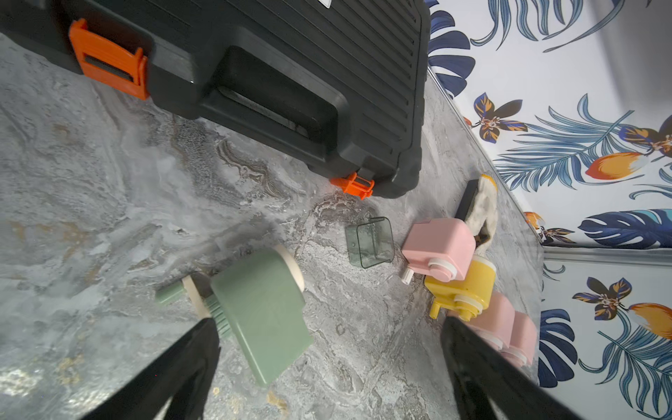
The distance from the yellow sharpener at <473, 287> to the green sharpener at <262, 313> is 28.7cm.
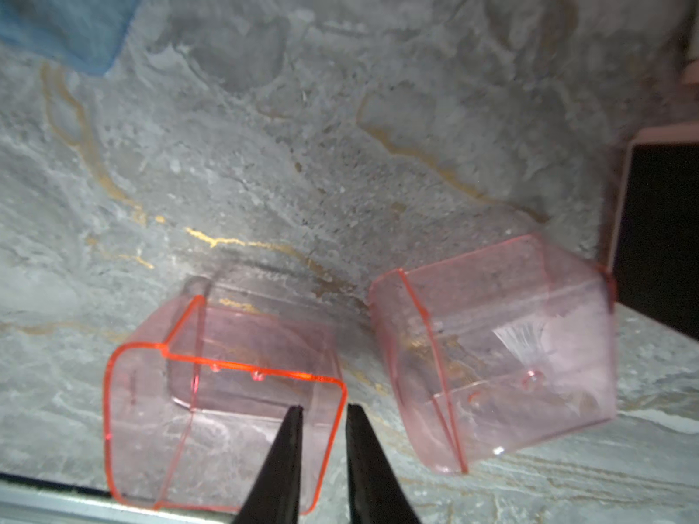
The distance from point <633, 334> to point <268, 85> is 15.1cm.
